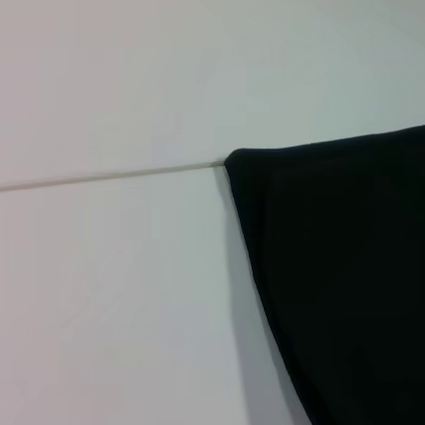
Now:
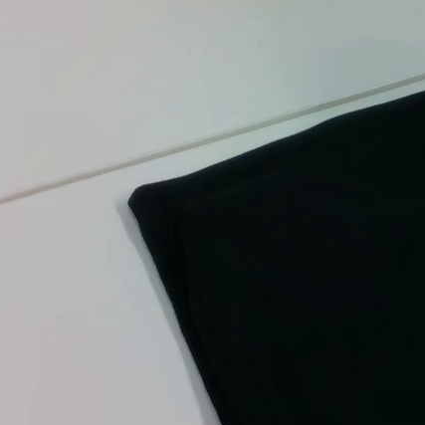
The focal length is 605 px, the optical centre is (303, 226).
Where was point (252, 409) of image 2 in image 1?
[354, 409]
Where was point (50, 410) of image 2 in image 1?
[160, 373]
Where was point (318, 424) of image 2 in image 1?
out of view
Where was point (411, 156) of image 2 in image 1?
out of view
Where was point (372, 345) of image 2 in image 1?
out of view
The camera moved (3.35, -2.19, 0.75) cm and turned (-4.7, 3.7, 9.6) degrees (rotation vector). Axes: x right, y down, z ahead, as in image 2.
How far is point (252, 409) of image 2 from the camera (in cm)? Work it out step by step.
In image 1: (354, 409)
Lens distortion: small
With the camera's turn undone = (354, 409) rotated by (4.7, -3.7, -9.6) degrees = (339, 348)
Parallax in x = 339 - 252 = 87 px
Pixels from centre = 339 - 303 = 36 px
Depth = (focal length × move right - pixels from centre × move ahead) / parallax = (605 × 3.35 - 36 × 0.75) / 87 = (2026.75 - 27) / 87 = 1999.75 / 87 = 23.0 cm
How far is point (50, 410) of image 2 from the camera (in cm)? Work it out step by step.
In image 1: (160, 373)
Lens distortion: small
With the camera's turn undone = (160, 373) rotated by (4.7, -3.7, -9.6) degrees = (144, 348)
Parallax in x = 144 - 50 = 94 px
Pixels from centre = 144 - 303 = -159 px
Depth = (focal length × move right - pixels from centre × move ahead) / parallax = (605 × 3.35 - (-159) × 0.75) / 94 = (2026.75 - (-119.25)) / 94 = 2146 / 94 = 22.8 cm
